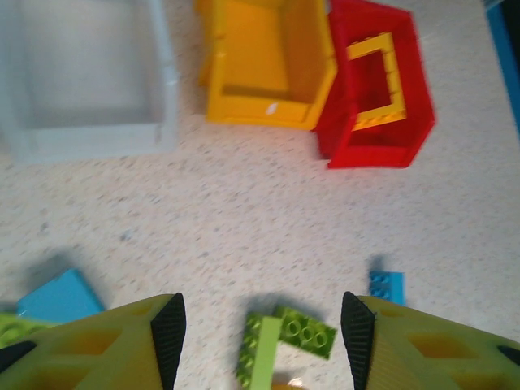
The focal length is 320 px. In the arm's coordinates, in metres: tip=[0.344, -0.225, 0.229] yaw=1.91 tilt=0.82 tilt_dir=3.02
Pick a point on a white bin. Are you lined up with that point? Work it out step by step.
White bin: at (89, 77)
Spot straight below the gripper: (163, 284)
Offset right in the image ≈ -0.081 m
Offset up in the image ≈ 0.185 m
Image right, in the arm's axes = (cos(yaw), sin(yaw)) = (cos(1.91), sin(1.91)) = (-0.333, 0.943)
Image up, in the arm's axes = (-sin(yaw), cos(yaw)) = (-0.943, -0.333)
Move = offset right · image right + offset up · image up = -0.081 · (-0.333, 0.943) + 0.185 · (-0.943, -0.333) = (-0.147, -0.138) m
New position = tip + move = (0.344, -0.225) + (-0.147, -0.138) = (0.197, -0.363) m
Length of the move = √((-0.147)² + (-0.138)²) = 0.202 m
Lined up (within 0.02 m)? 0.202 ≥ 0.02, so no
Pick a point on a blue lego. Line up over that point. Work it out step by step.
Blue lego: at (66, 300)
Spot straight below the gripper: (163, 284)
Offset right in the image ≈ -0.072 m
Offset up in the image ≈ -0.009 m
Image right, in the arm's axes = (cos(yaw), sin(yaw)) = (cos(1.91), sin(1.91)) = (-0.333, 0.943)
Image up, in the arm's axes = (-sin(yaw), cos(yaw)) = (-0.943, -0.333)
Move = offset right · image right + offset up · image up = -0.072 · (-0.333, 0.943) + (-0.009) · (-0.943, -0.333) = (0.032, -0.065) m
New position = tip + move = (0.344, -0.225) + (0.032, -0.065) = (0.376, -0.290) m
Length of the move = √(0.032² + (-0.065)²) = 0.072 m
Lined up already (within 0.02 m)? 0.072 ≥ 0.02, so no
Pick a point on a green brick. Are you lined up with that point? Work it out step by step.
Green brick: at (304, 332)
Spot straight below the gripper: (163, 284)
Offset right in the image ≈ 0.134 m
Offset up in the image ≈ -0.046 m
Image right, in the arm's axes = (cos(yaw), sin(yaw)) = (cos(1.91), sin(1.91)) = (-0.333, 0.943)
Image up, in the arm's axes = (-sin(yaw), cos(yaw)) = (-0.943, -0.333)
Move = offset right · image right + offset up · image up = 0.134 · (-0.333, 0.943) + (-0.046) · (-0.943, -0.333) = (-0.001, 0.142) m
New position = tip + move = (0.344, -0.225) + (-0.001, 0.142) = (0.343, -0.083) m
Length of the move = √((-0.001)² + 0.142²) = 0.142 m
Lined up (within 0.02 m)? 0.142 ≥ 0.02, so no
